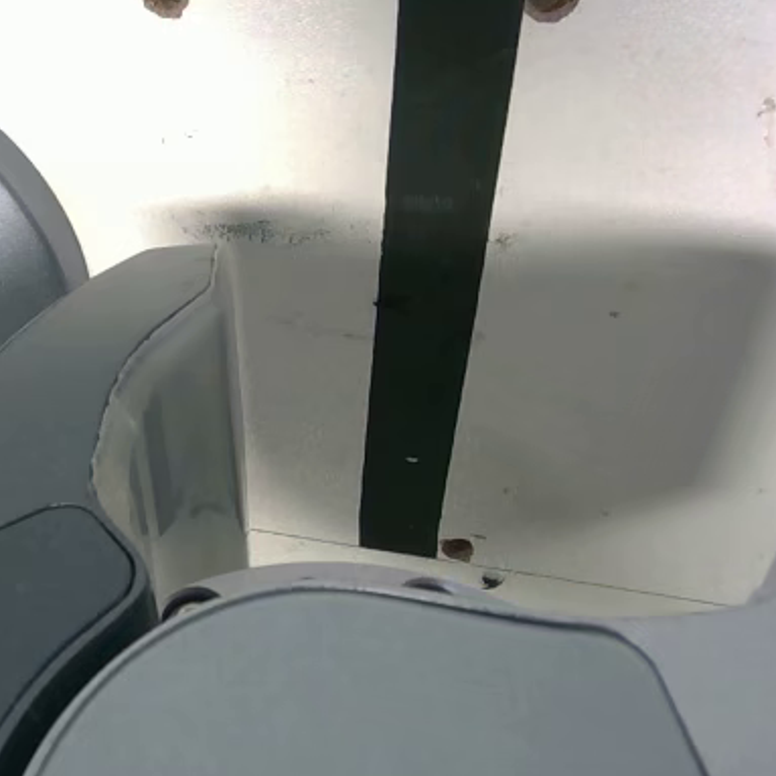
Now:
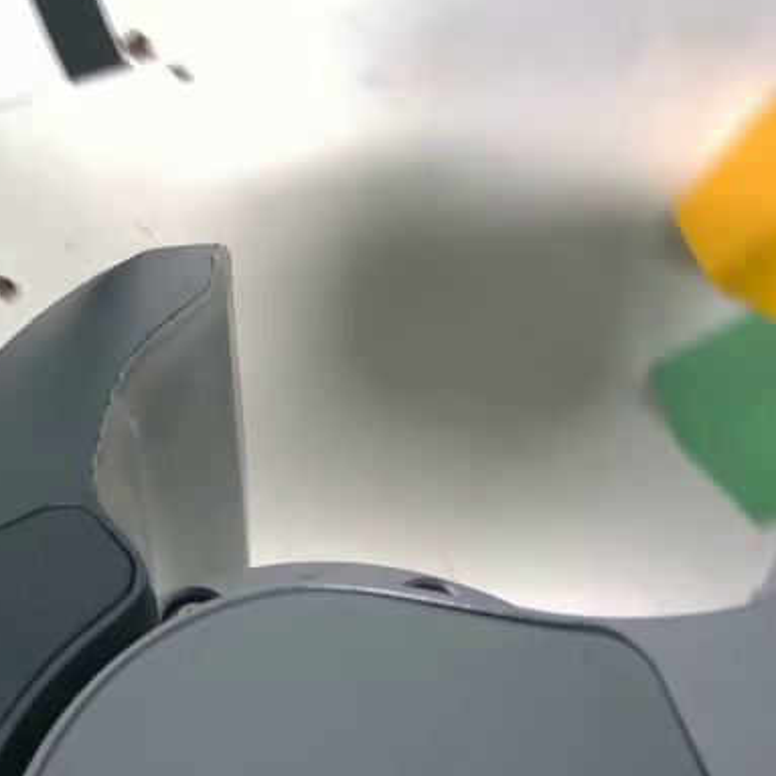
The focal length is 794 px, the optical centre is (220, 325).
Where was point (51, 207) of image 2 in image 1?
hidden
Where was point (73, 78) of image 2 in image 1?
[368, 544]
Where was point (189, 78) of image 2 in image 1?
[495, 587]
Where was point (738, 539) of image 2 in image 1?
out of view
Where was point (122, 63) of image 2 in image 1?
[430, 554]
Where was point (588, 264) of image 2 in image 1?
out of view
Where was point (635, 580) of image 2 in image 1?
out of view
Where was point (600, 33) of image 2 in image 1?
out of view
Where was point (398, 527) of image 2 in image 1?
out of view
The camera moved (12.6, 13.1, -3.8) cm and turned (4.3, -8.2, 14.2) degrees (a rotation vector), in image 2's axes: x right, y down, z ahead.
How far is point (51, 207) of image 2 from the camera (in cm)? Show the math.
In image 1: hidden, so can't triangulate
Estimated depth ≈ 26.2 cm
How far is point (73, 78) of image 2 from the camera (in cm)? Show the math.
In image 1: (368, 544)
Lens distortion: small
Without the rotation = (368, 544) rotated by (-4.3, 8.2, -14.2) degrees = (555, 559)
Disparity in x = 555 − 73 = 482 px
Pixels from centre = 555 − 220 = 335 px
Depth = (focal length × move right − pixels from centre × move ahead) ÷ disparity = (794 × 12.6 − 335 × (-3.8)) ÷ 482 = (10004.4 − (-1273)) ÷ 482 = 11277.4 ÷ 482 = 23.4 cm
